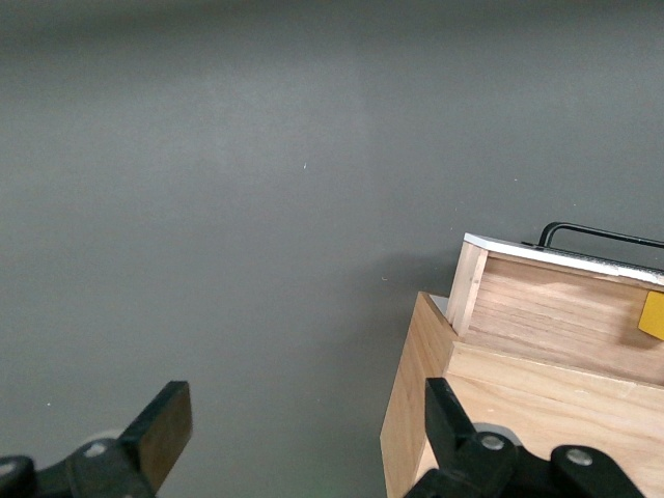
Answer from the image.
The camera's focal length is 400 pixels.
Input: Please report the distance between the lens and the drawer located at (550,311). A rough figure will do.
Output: 0.48 meters
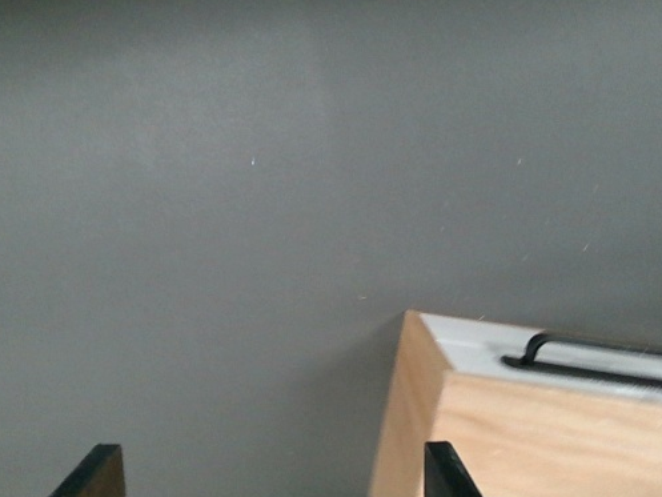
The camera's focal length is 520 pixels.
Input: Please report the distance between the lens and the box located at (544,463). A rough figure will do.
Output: 0.43 meters
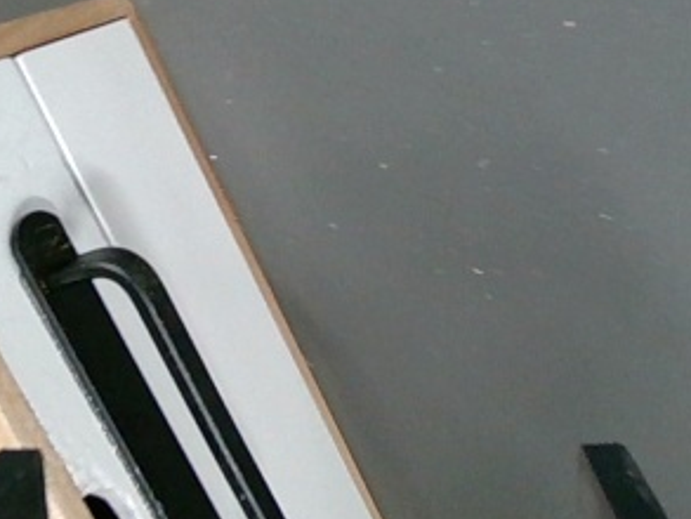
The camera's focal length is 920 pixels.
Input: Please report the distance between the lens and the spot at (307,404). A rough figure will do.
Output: 0.48 meters
